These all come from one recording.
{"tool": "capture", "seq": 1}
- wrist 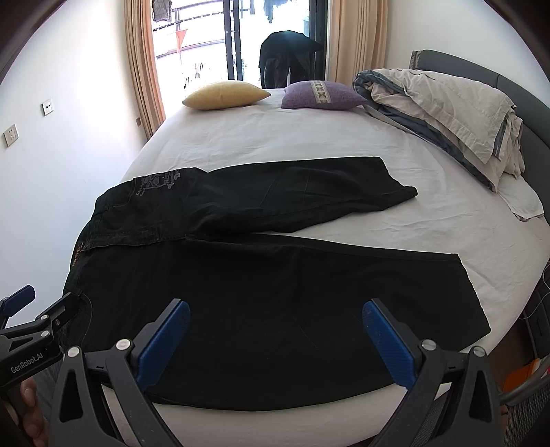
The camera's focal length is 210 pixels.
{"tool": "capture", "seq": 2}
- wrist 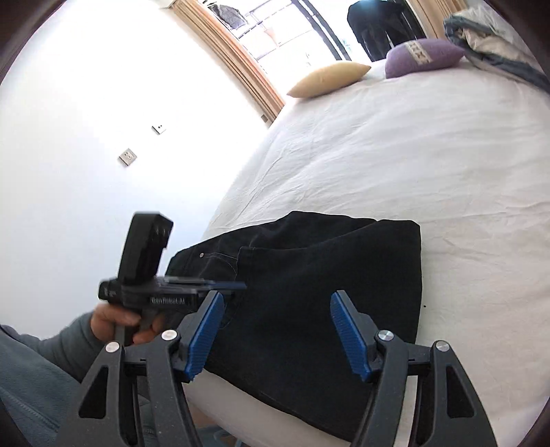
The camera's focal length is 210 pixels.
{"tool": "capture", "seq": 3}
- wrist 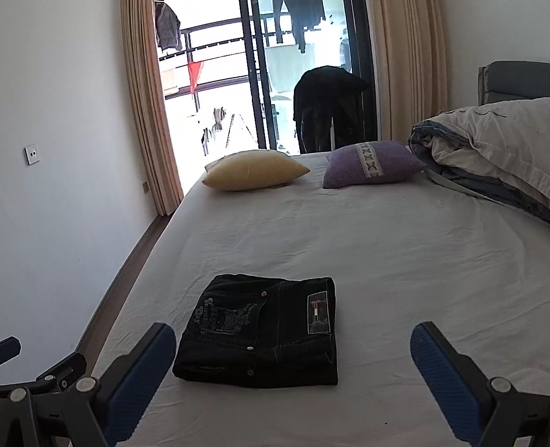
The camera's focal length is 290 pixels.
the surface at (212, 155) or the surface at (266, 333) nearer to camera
the surface at (266, 333)
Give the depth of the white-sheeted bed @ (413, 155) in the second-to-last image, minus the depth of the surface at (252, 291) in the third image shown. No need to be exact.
-231 mm
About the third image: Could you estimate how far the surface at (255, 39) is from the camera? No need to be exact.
about 2218 mm
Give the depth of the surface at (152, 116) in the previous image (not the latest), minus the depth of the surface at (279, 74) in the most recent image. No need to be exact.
-1710 mm
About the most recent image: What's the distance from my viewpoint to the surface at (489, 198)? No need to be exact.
about 779 mm
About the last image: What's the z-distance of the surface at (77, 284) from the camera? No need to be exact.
about 1188 mm
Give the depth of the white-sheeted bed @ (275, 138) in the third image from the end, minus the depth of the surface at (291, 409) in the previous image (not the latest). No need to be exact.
430 mm
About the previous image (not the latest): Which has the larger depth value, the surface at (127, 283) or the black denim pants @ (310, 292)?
the black denim pants @ (310, 292)
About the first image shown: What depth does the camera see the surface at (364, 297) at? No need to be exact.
about 245 mm
